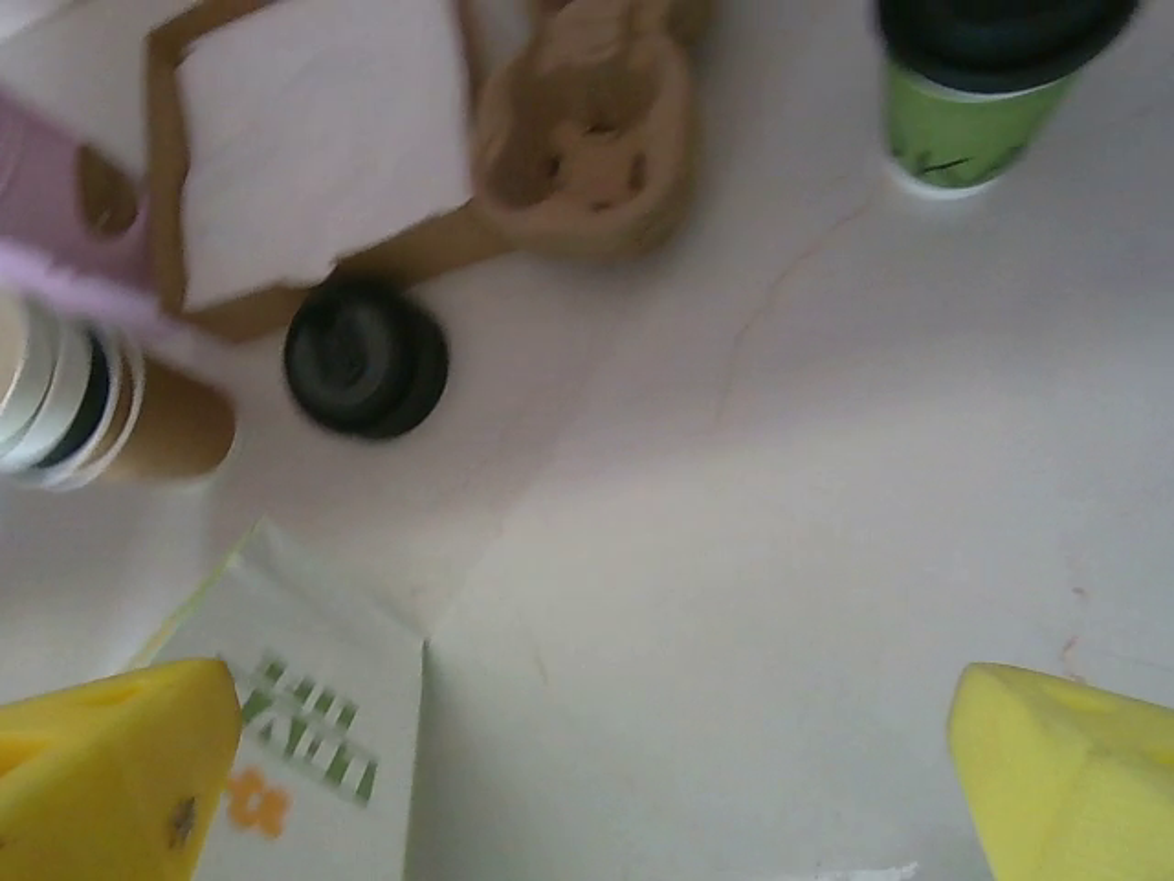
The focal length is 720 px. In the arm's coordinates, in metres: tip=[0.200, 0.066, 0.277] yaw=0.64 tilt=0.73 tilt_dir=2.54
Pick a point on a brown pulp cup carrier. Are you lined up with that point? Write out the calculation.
Brown pulp cup carrier: at (589, 133)
Going straight down, the gripper lands at: (746, 627)
Offset right in the picture ≈ -0.068 m
Offset up in the picture ≈ 0.252 m
Picture right, in the arm's axes = (cos(yaw), sin(yaw)) = (cos(0.64), sin(0.64)) = (0.802, 0.597)
Picture up, in the arm's axes = (-sin(yaw), cos(yaw)) = (-0.597, 0.802)
Move = offset right × picture right + offset up × picture up = -0.068 × (0.802, 0.597) + 0.252 × (-0.597, 0.802) = (-0.205, 0.162) m
Goal = tip + move = (0.200, 0.066) + (-0.205, 0.162) = (-0.005, 0.228) m
Length of the move = √((-0.205)² + 0.162²) = 0.261 m
Lined up (within 0.02 m)? 0.261 ≥ 0.02, so no
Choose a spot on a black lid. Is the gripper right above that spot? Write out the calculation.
Black lid: at (987, 46)
Going straight down, the gripper lands at: (746, 627)
Offset right in the picture ≈ 0.098 m
Offset up in the picture ≈ 0.201 m
Picture right, in the arm's axes = (cos(yaw), sin(yaw)) = (cos(0.64), sin(0.64)) = (0.802, 0.597)
Picture up, in the arm's axes = (-sin(yaw), cos(yaw)) = (-0.597, 0.802)
Move = offset right × picture right + offset up × picture up = 0.098 × (0.802, 0.597) + 0.201 × (-0.597, 0.802) = (-0.041, 0.220) m
Goal = tip + move = (0.200, 0.066) + (-0.041, 0.220) = (0.159, 0.286) m
Length of the move = √((-0.041)² + 0.220²) = 0.224 m
Lined up (within 0.02 m)? 0.224 ≥ 0.02, so no
